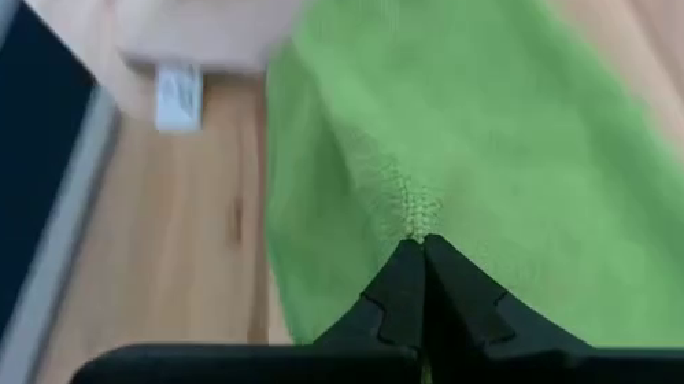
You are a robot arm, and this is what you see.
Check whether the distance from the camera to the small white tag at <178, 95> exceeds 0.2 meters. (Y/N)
Y.

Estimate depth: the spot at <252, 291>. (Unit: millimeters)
237 millimeters.

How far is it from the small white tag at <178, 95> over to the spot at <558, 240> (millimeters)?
261 millimeters.

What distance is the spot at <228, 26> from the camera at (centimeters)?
31.4 centimeters.

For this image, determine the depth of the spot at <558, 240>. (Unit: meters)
0.195 meters.

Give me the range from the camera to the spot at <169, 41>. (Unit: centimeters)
32.9 centimeters.

